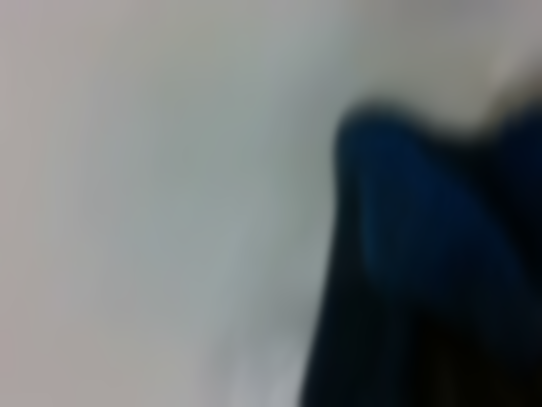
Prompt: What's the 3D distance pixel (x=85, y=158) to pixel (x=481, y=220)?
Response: ~9.9 centimeters

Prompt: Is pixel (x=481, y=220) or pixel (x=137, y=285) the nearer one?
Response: pixel (x=481, y=220)

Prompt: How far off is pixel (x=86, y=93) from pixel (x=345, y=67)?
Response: ~6.7 centimeters

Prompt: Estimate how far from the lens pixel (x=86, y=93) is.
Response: ~13.5 centimeters

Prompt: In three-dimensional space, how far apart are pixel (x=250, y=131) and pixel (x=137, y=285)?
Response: ~5.2 centimeters

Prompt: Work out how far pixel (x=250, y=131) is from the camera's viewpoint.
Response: ~13.0 centimeters

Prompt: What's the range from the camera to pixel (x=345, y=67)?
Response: ~12.5 centimeters

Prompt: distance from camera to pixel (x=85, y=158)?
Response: ~13.8 centimeters

